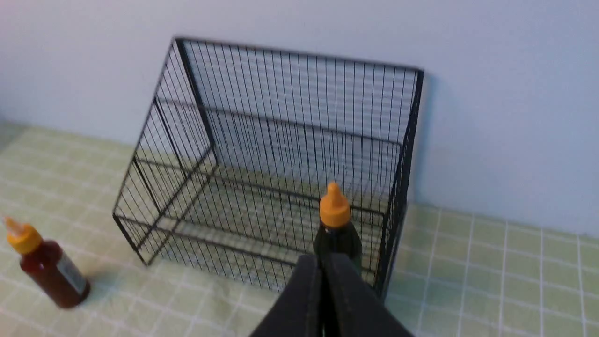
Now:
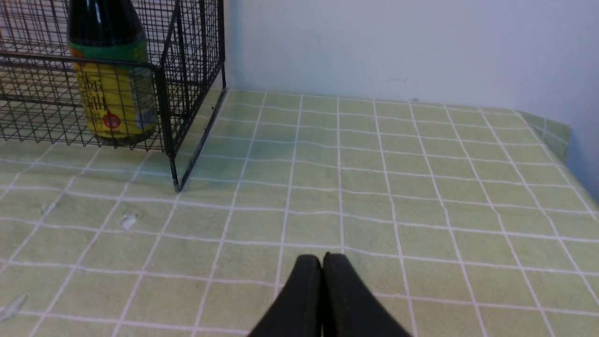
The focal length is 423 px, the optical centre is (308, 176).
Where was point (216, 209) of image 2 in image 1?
out of view
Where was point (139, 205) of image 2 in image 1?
out of view
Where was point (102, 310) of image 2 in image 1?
out of view
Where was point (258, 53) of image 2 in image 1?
[436, 187]
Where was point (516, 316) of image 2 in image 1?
out of view
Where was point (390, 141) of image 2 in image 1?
[551, 294]
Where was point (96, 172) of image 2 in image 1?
hidden
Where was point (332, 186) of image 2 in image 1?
out of view
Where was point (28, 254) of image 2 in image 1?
out of view
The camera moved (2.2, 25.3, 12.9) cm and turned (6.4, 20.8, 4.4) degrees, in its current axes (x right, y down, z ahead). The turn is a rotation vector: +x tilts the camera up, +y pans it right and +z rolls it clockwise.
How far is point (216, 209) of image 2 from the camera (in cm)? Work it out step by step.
Match in image 1: out of view, so can't triangulate
Depth ≈ 38.0 cm
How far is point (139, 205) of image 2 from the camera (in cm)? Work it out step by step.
Match in image 1: out of view, so can't triangulate
Depth ≈ 37.6 cm
